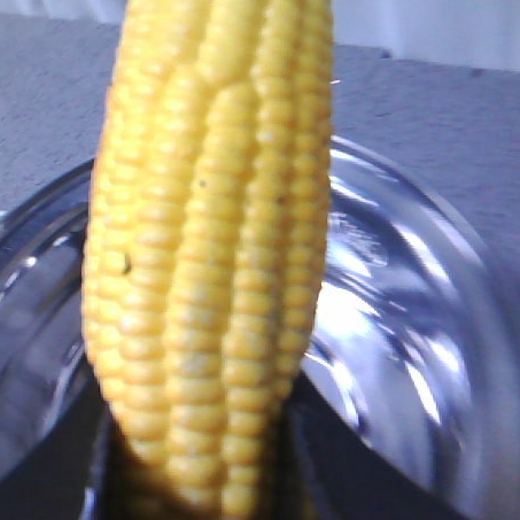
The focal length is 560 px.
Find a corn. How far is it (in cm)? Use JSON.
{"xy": [203, 261], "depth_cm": 8.1}
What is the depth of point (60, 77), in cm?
61.3
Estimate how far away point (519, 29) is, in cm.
39.9
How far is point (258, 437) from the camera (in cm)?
8.1
